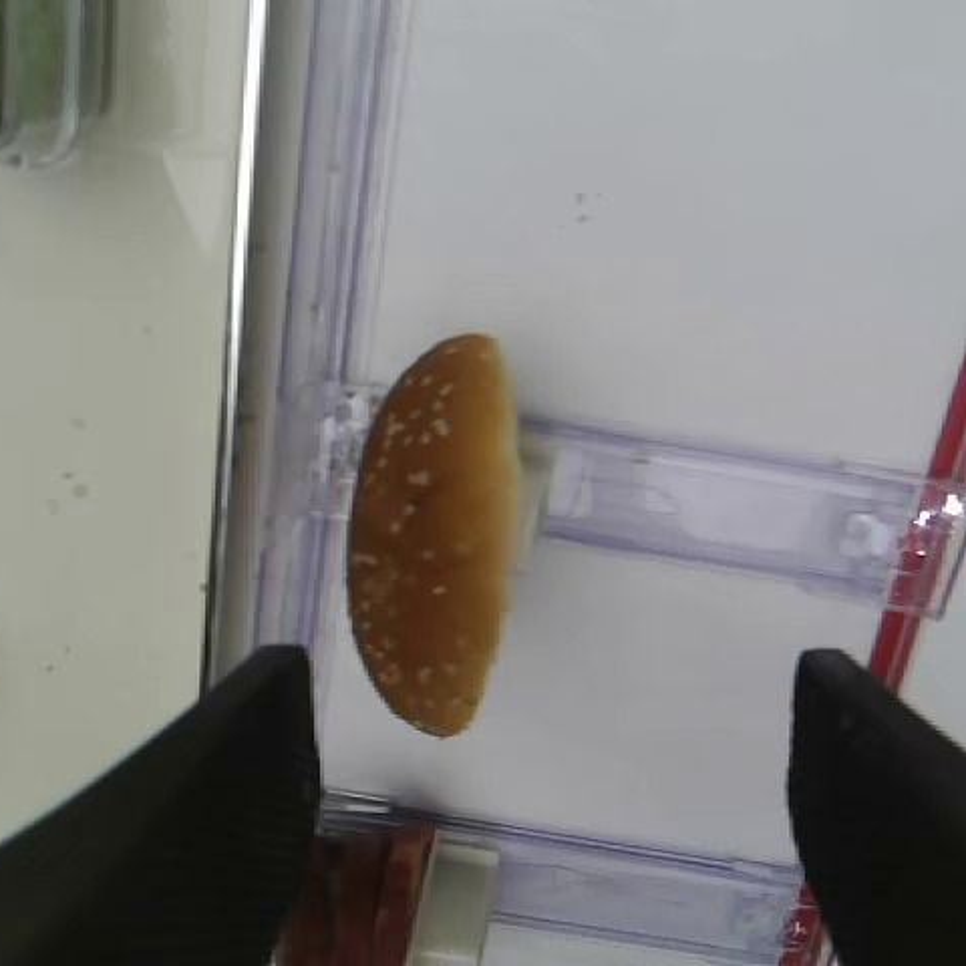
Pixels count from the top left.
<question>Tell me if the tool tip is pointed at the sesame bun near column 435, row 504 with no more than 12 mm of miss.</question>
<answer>no</answer>
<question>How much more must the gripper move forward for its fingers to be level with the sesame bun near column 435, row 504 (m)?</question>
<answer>0.07</answer>
